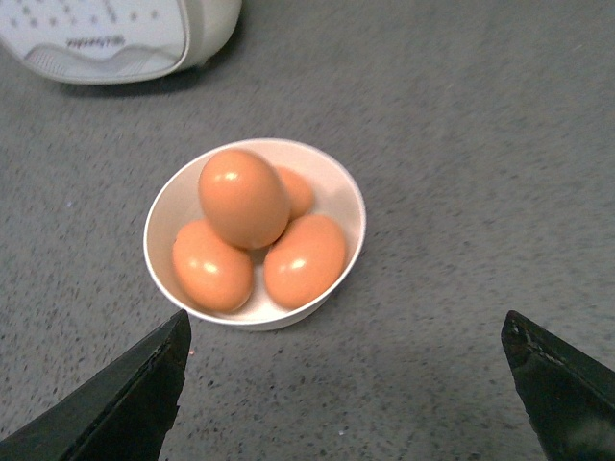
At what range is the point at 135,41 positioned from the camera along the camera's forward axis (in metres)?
0.291

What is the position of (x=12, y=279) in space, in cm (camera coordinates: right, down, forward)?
(-19.2, 2.8, 24.6)

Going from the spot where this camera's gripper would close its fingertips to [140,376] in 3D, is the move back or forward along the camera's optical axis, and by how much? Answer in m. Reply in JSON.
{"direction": "back", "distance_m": 0.025}

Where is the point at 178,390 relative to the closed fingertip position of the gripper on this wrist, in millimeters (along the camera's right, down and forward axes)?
(-40, 16, -7)

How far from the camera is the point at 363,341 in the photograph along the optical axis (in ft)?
0.695

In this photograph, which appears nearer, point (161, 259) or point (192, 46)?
point (161, 259)

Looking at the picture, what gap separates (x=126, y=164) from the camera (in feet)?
0.980

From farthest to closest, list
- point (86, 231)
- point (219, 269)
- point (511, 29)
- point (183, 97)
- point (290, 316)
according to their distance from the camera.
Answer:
1. point (511, 29)
2. point (183, 97)
3. point (86, 231)
4. point (219, 269)
5. point (290, 316)

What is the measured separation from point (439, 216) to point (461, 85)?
0.148 m

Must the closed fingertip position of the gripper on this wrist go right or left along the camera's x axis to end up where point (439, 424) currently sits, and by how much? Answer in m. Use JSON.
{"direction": "right", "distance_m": 0.057}

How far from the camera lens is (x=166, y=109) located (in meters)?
0.333

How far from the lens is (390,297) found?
0.225 m

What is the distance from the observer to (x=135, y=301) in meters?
0.232

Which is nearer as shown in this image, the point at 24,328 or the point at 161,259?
the point at 161,259

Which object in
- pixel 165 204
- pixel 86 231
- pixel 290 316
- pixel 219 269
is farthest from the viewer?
pixel 86 231

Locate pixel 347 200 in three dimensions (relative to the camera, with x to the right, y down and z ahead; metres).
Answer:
(0.022, -0.020, 0.214)

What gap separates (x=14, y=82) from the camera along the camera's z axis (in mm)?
370

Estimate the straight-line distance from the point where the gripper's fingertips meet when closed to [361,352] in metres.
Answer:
0.117

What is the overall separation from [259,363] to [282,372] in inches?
0.53

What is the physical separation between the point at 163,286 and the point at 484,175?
22.7 centimetres

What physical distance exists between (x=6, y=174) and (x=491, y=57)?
431 millimetres

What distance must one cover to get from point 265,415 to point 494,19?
1.406 ft

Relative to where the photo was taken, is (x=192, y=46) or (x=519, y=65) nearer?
(x=192, y=46)

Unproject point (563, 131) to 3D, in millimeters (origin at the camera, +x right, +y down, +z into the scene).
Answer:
(200, -82, 297)

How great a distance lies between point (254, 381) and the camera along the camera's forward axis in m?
0.203

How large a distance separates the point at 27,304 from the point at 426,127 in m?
0.306

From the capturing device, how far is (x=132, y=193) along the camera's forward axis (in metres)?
0.282
